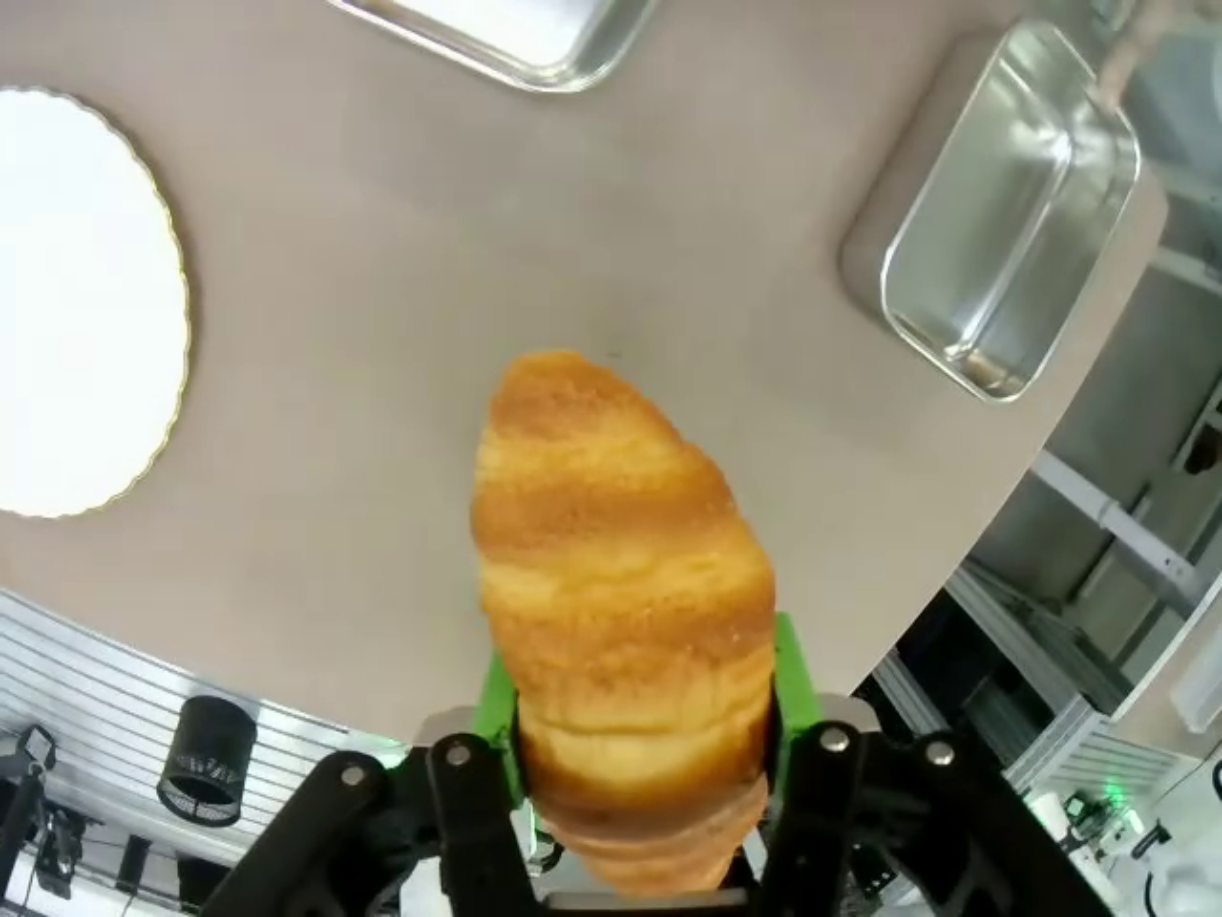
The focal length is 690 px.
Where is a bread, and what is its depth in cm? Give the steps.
Position in the image: (625, 574)
Edge pixels: (493, 636), (773, 602)
Size in pixels = sqrt((773 - 493)^2 + (636 - 602)^2) = 282 px
Actual size: about 4.9 cm
Depth = focal length * actual size / size in pixels = 690 * 4.9 / 282 = 12.0 cm
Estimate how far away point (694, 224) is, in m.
0.304
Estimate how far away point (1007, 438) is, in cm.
40.5
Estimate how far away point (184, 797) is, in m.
0.493
